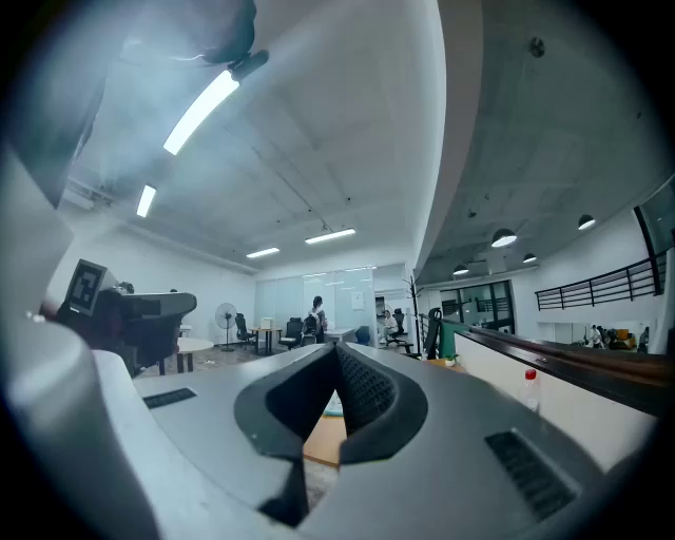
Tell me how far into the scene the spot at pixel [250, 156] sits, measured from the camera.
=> About 2.45 m.
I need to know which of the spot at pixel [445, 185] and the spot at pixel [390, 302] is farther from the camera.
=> My answer is the spot at pixel [390, 302].
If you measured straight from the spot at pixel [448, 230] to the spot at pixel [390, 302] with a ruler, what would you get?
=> Around 3.79 m.
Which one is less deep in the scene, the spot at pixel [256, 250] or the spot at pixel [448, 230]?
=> The spot at pixel [448, 230] is closer to the camera.
